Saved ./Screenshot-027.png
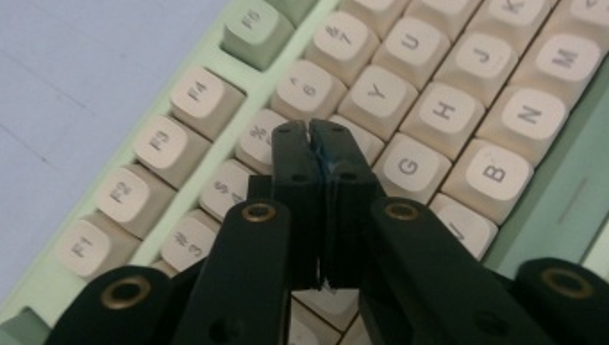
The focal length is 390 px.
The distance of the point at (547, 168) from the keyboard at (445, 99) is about 3 centimeters.
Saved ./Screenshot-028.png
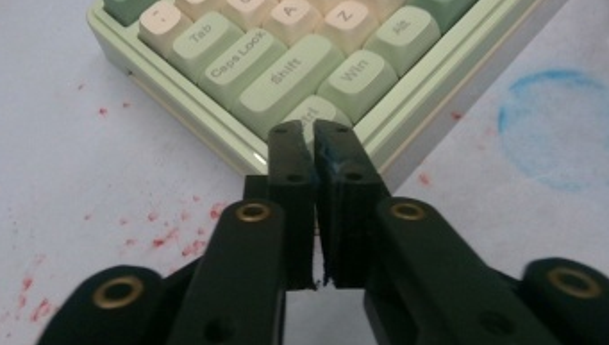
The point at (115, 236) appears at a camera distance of 15 centimeters.
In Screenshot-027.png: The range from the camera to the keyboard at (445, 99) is 11 centimeters.
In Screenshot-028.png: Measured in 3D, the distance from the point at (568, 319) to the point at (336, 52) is 10 centimeters.
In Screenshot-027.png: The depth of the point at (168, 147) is 11 centimeters.
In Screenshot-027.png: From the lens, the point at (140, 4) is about 19 centimeters away.
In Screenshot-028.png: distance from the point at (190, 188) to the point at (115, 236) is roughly 3 centimeters
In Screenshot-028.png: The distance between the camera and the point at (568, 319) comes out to 6 centimeters.
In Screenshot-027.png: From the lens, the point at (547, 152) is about 11 centimeters away.
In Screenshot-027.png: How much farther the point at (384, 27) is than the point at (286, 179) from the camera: 4 centimeters.
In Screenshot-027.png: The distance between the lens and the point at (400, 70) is 12 centimeters.
